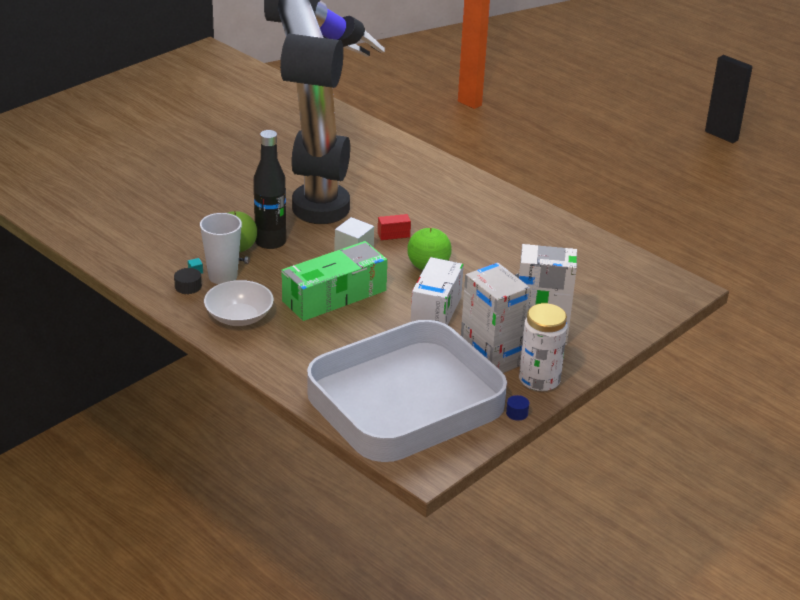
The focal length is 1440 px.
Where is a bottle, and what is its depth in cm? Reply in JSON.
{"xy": [269, 195], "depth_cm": 266.1}
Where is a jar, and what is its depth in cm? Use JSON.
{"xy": [543, 347], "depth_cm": 234.4}
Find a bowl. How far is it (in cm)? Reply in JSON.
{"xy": [238, 302], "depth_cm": 257.3}
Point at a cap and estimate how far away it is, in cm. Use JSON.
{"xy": [187, 281], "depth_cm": 258.6}
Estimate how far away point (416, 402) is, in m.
2.363
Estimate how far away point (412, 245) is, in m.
2.652
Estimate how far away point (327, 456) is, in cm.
360.9
